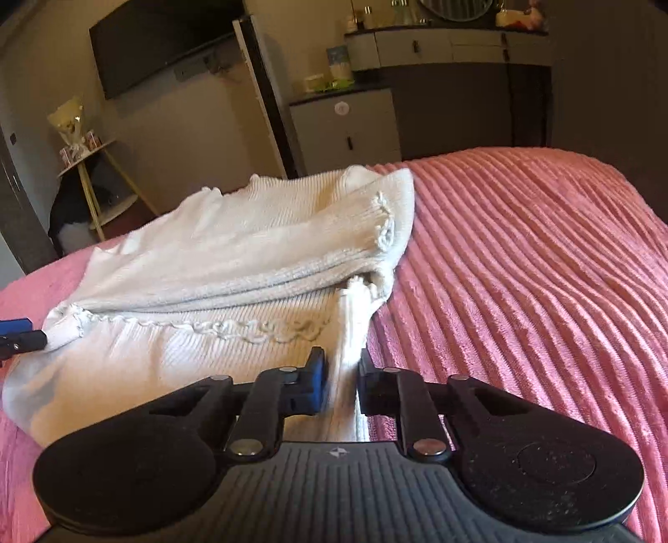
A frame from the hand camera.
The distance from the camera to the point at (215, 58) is 122.0cm.
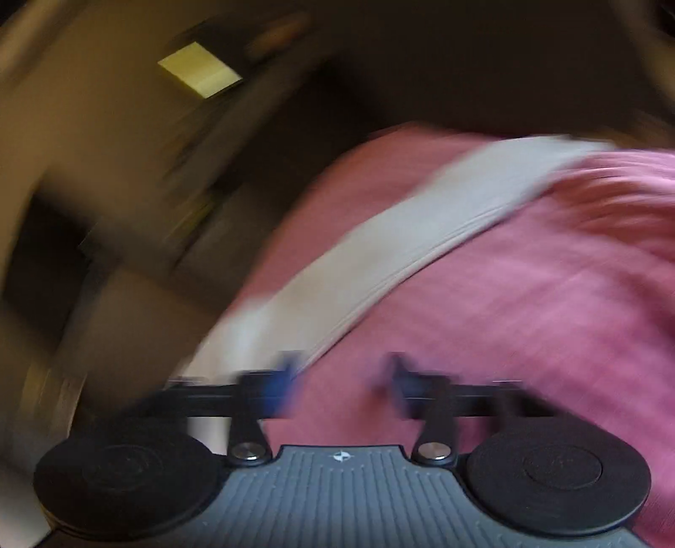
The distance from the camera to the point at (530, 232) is 17.2cm.
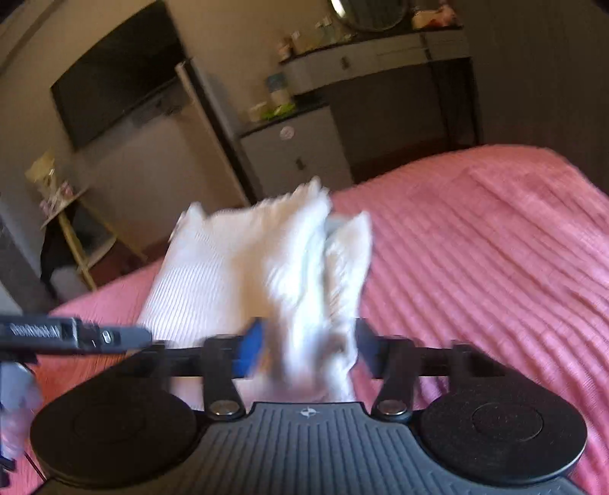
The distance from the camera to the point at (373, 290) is 19.3cm.
